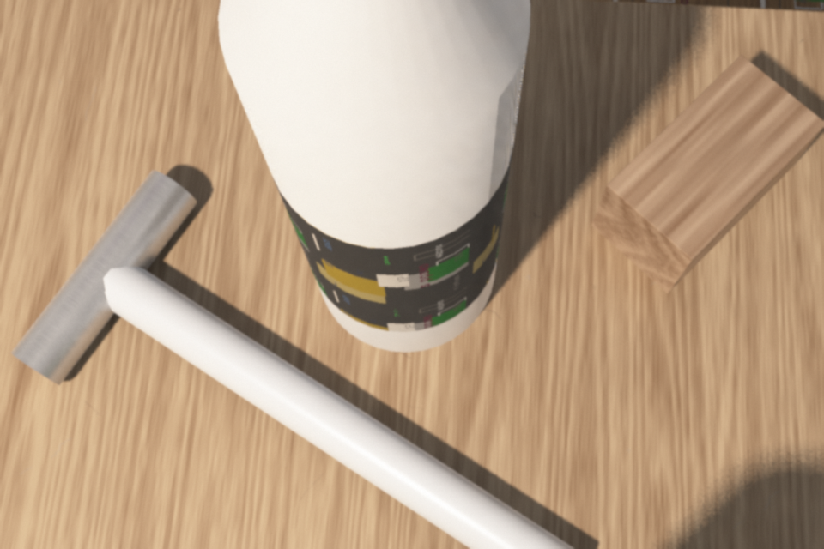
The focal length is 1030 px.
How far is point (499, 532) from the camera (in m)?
0.45
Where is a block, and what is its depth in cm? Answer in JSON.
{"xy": [705, 172], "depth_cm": 46.5}
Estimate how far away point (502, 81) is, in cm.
28.0
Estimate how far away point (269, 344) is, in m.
0.50
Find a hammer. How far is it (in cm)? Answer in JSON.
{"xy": [253, 372], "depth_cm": 47.3}
